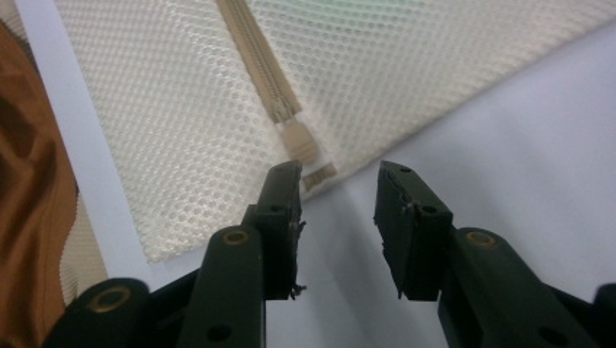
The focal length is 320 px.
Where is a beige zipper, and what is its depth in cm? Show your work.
Position in the image: (275, 90)
Edges: (260, 96), (286, 83)
Span in pixels = √((286 − 260)² + (96 − 83)²) = 29 px
Actual span ≈ 1.3 cm
Distance = focal length × actual span ÷ span in pixels = 320 × 1.3 ÷ 29 = 14.3 cm
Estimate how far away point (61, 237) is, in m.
0.215
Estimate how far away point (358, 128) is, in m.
0.139
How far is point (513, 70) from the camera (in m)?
0.138
